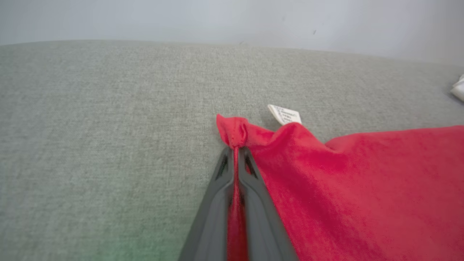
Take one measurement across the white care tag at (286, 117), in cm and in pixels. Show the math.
Actual span ≈ 2.2 cm
Edges: (271, 113), (301, 121)
Apparent span = √((301 - 271)² + (121 - 113)²) = 31 px
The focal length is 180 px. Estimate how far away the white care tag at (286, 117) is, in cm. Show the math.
Depth = focal length · actual span / apparent span = 180 · 2.2 / 31 = 12.8 cm
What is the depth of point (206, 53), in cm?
16.4
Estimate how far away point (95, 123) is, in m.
0.106
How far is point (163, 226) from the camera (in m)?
0.079
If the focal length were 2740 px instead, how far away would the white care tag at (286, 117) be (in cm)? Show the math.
Depth = focal length · actual span / apparent span = 2740 · 2.2 / 31 = 194.5 cm
